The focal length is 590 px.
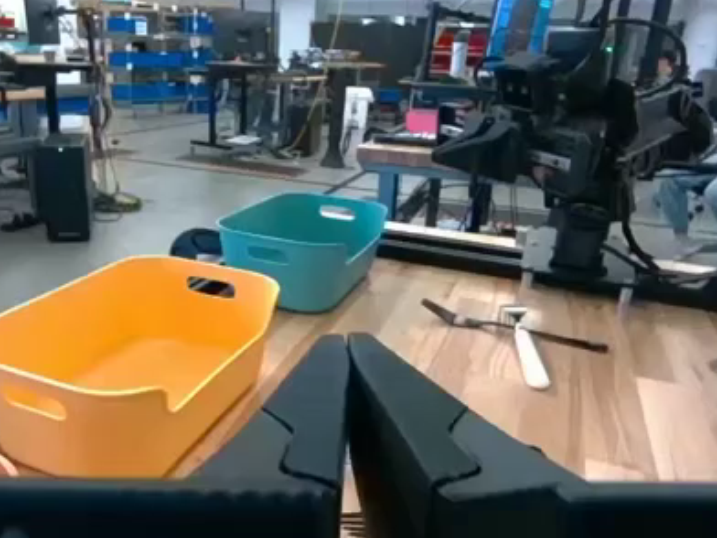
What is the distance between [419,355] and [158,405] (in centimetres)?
27.6

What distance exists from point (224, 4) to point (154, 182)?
184.4 cm

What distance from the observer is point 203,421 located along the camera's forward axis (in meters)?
0.39

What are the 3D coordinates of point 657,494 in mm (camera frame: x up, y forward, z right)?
(-14, 38, 18)

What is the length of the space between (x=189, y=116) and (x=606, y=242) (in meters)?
5.93

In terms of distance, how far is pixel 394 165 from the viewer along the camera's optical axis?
1830mm

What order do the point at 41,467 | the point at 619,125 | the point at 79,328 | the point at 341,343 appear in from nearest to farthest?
the point at 341,343, the point at 41,467, the point at 79,328, the point at 619,125

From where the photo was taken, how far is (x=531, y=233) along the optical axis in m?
0.82

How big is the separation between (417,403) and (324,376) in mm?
15

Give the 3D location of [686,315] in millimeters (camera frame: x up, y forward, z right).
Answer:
(-50, 681, 353)

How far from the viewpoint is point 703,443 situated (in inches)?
17.68

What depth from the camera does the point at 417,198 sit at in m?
2.62

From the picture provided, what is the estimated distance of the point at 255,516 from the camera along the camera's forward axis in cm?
3.4

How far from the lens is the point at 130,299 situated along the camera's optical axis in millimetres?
488

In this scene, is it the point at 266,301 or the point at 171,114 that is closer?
the point at 266,301

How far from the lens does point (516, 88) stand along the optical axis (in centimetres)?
59.6

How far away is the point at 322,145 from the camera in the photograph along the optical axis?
5645 mm

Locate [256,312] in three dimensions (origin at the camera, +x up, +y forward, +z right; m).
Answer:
(-0.035, 0.474, -0.083)

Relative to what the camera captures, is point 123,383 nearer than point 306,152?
Yes

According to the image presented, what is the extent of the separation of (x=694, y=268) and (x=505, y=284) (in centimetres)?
22.3

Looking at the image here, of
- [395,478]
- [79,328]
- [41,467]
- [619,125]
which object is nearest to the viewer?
[395,478]

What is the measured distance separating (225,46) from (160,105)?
1.09 m

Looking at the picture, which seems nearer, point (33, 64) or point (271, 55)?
point (33, 64)
